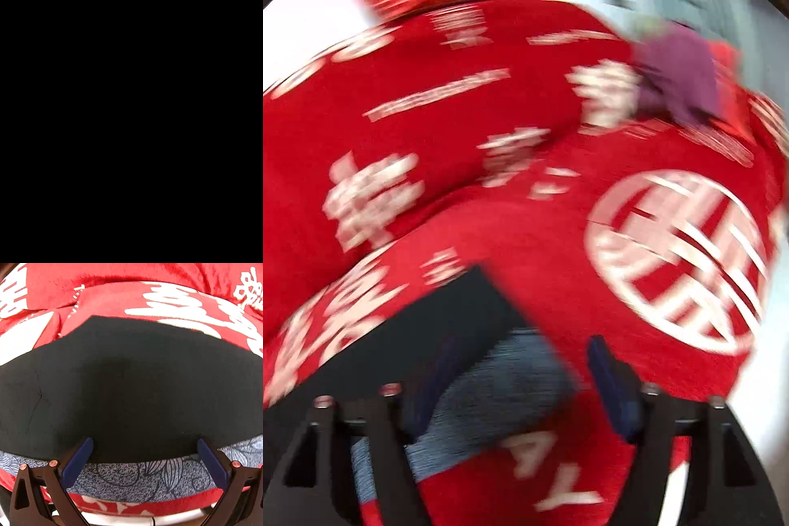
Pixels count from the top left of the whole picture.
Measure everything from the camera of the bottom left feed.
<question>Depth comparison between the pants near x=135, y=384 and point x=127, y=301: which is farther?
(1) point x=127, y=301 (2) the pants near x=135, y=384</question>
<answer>(1) point x=127, y=301</answer>
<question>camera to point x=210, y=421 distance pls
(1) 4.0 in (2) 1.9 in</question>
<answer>(1) 4.0 in</answer>
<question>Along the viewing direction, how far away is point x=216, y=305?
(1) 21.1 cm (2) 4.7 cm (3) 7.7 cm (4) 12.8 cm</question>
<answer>(1) 21.1 cm</answer>
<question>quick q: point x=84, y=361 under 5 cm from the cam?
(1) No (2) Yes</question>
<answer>(1) No</answer>
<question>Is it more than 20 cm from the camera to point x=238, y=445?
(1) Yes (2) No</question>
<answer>(2) No</answer>
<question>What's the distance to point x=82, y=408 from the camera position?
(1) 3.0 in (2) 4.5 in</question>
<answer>(2) 4.5 in</answer>
